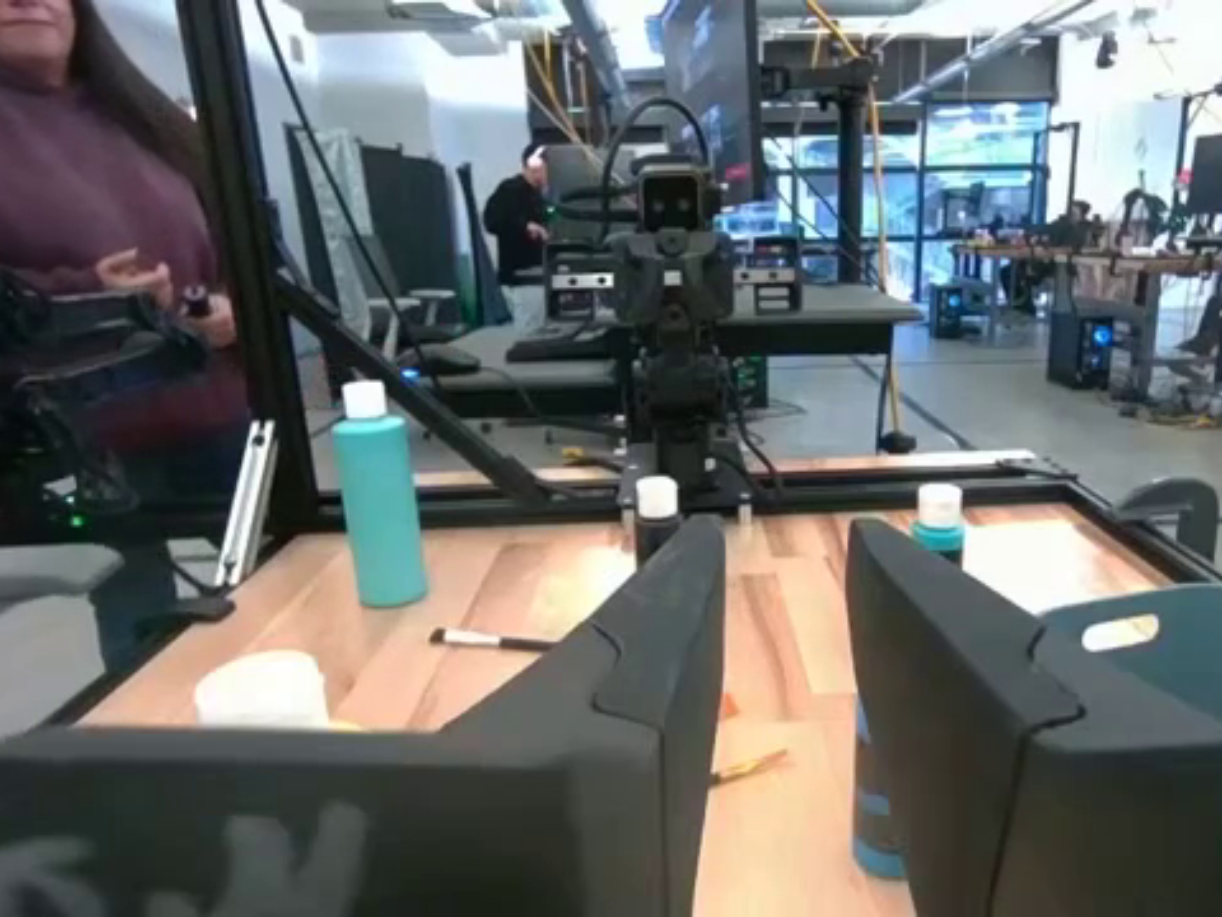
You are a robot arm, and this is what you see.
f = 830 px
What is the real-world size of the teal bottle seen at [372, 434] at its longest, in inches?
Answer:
6.4 in.
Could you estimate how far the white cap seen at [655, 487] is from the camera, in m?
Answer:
0.546 m.
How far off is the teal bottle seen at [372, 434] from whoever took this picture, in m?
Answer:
0.561 m.
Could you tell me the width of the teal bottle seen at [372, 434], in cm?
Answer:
4.7 cm.
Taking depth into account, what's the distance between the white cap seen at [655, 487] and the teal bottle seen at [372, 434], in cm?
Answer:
19.8 cm.
